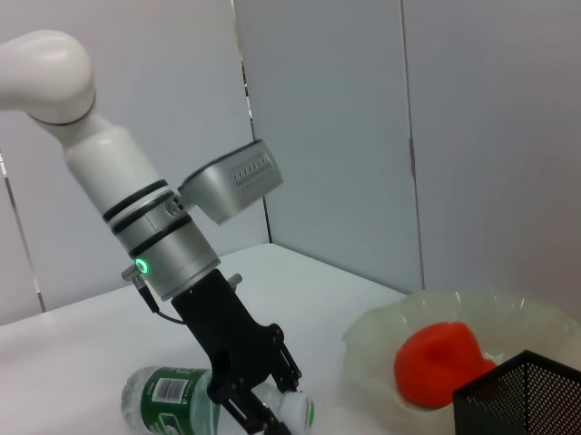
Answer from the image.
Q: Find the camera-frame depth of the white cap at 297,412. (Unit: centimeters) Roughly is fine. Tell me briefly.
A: About 40 cm.
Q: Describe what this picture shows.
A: A white and silver robot arm with a black gripper reaches down to a plastic bottle lying on a white table, near a pale bowl with a red item in it and a black mesh object.
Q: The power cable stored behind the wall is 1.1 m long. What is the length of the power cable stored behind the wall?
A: 1.1 m
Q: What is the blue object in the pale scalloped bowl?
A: The object in the bowl is red, not blue.
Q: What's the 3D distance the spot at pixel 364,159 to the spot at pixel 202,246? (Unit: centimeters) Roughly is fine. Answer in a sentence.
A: It's about 38 cm.
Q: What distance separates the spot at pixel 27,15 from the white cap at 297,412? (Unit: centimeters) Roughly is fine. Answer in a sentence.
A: It's about 69 cm.
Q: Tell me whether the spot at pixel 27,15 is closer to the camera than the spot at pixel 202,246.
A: No
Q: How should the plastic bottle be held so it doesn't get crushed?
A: Gently, with light grip force.
